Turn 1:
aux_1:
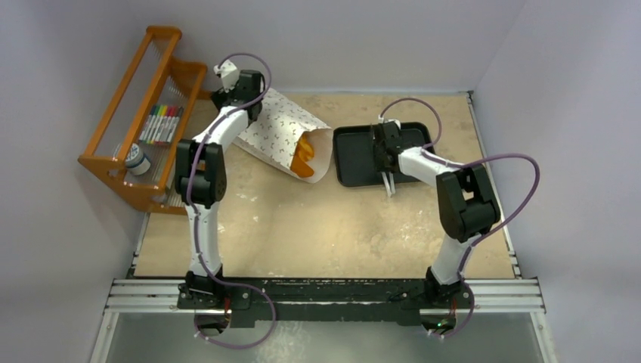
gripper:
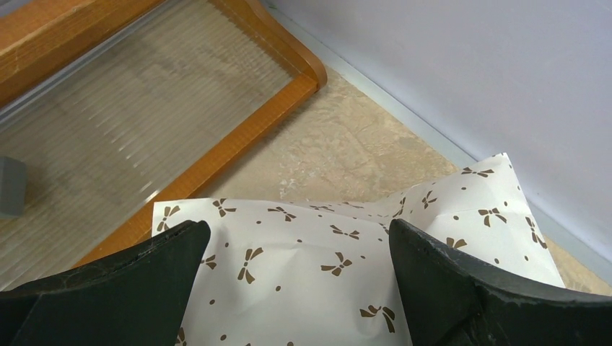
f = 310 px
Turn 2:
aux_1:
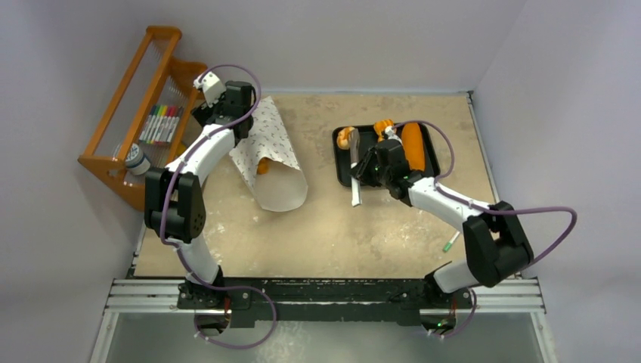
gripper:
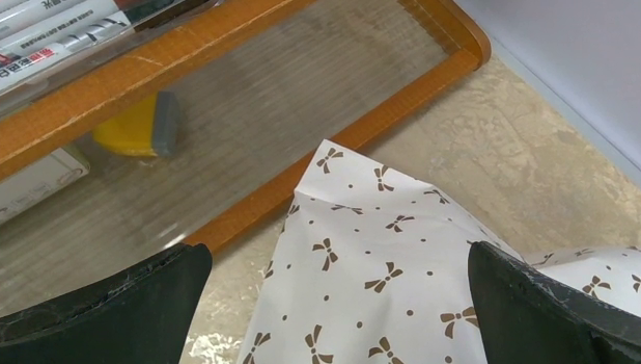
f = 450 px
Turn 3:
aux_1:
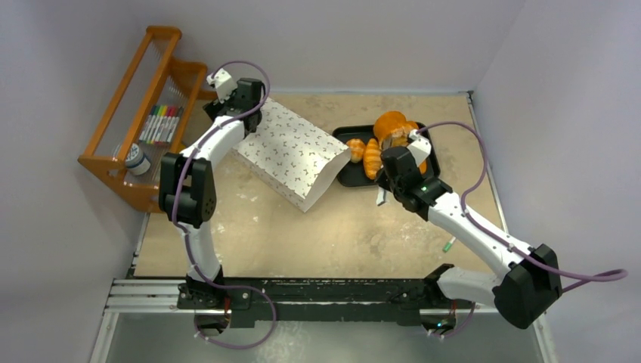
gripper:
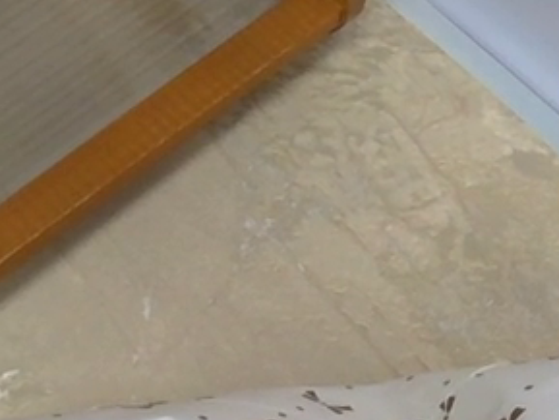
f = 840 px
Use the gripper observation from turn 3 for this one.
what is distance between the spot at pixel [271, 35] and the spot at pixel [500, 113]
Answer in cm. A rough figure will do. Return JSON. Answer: {"result_cm": 11}
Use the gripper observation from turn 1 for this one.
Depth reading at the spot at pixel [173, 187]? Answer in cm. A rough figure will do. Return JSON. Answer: {"result_cm": 24}
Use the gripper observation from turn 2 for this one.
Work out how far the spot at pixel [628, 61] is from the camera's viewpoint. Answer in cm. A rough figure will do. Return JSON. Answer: {"result_cm": 33}
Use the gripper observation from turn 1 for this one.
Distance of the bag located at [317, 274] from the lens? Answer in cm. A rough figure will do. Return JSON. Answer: {"result_cm": 15}
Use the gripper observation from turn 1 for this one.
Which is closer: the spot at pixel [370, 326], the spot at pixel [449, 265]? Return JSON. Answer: {"result": "spot at pixel [449, 265]"}
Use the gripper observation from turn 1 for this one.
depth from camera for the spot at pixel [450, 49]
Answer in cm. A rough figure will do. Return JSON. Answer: {"result_cm": 24}
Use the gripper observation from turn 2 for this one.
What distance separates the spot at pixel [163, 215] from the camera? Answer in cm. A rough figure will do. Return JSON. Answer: {"result_cm": 34}
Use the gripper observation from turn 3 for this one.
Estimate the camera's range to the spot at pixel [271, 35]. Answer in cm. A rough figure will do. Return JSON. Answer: {"result_cm": 34}
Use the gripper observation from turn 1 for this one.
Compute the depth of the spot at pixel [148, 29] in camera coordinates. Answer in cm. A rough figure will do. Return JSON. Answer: {"result_cm": 30}
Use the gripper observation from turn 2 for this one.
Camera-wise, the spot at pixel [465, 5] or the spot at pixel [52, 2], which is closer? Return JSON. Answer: {"result": "spot at pixel [52, 2]"}
